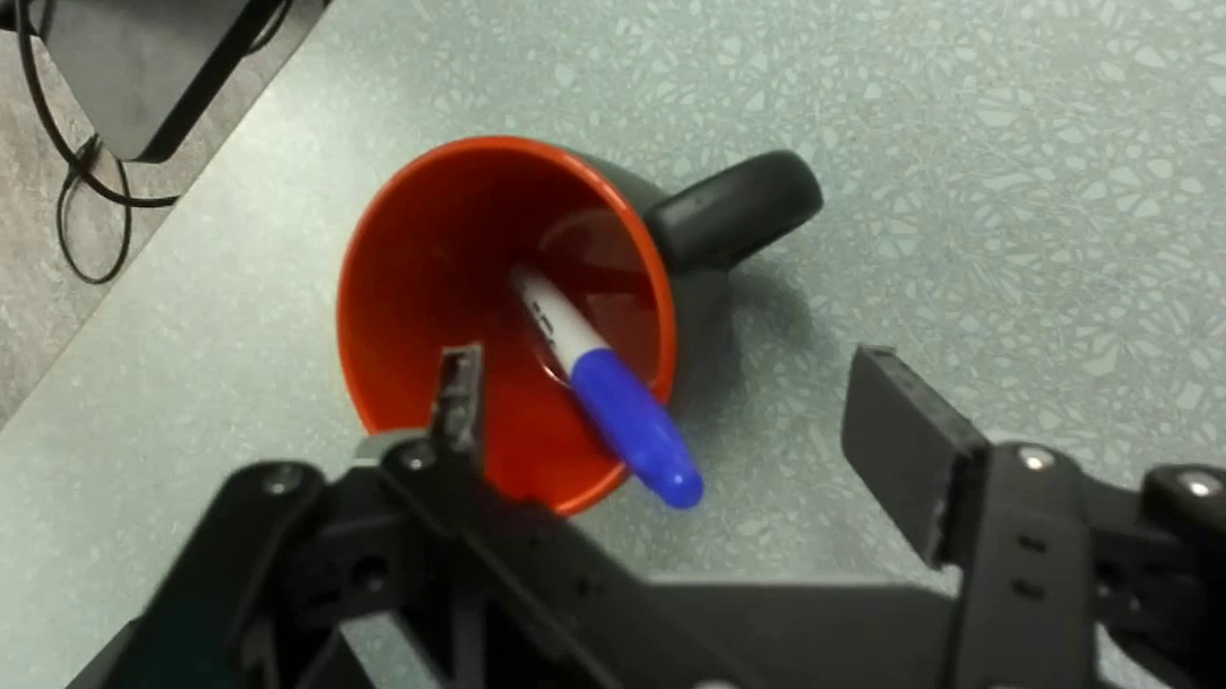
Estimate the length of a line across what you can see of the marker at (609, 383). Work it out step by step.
Actual size ≈ 1.2 cm
Opposite edges: (582, 407), (628, 368)
Apparent size = √((628 − 582)² + (407 − 368)²) = 60 px
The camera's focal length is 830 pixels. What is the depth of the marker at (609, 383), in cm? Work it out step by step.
Depth = focal length × actual size ÷ apparent size = 830 × 1.2 ÷ 60 = 16.6 cm
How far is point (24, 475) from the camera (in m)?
0.428
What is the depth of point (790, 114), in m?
0.235
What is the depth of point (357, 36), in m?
0.305
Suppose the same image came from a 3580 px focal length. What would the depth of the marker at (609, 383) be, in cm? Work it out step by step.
Depth = focal length × actual size ÷ apparent size = 3580 × 1.2 ÷ 60 = 71.6 cm
